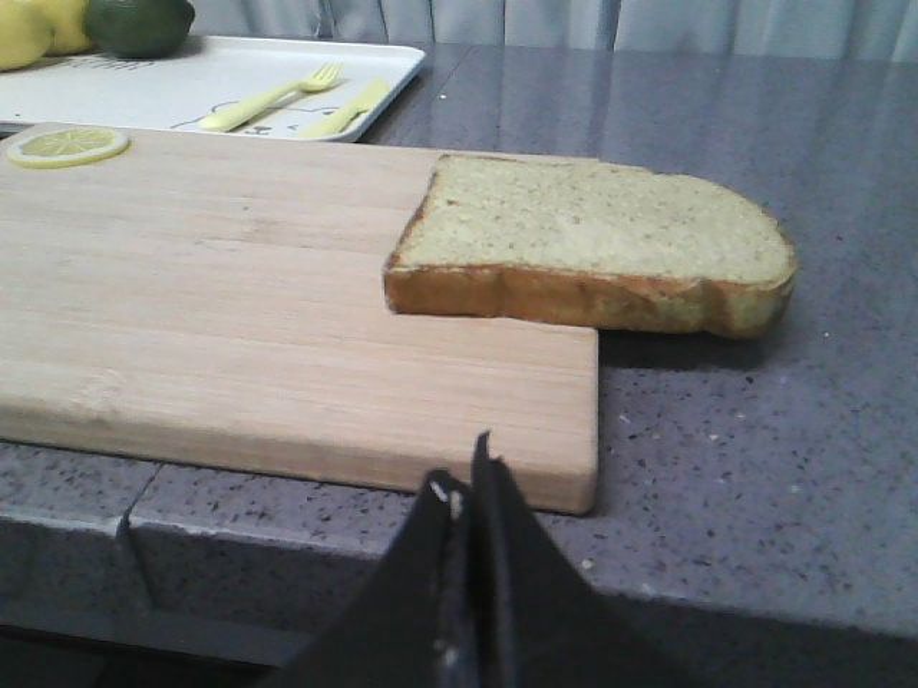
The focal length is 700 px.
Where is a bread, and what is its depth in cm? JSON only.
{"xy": [578, 242], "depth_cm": 25.5}
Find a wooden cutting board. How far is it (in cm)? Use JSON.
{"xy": [195, 316], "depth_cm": 24.3}
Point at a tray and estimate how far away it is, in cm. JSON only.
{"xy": [96, 86], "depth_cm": 54.2}
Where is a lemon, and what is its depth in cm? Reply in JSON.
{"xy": [68, 146], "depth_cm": 37.7}
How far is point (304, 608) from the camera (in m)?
0.192
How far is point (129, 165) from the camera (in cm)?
36.5
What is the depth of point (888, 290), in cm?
29.7
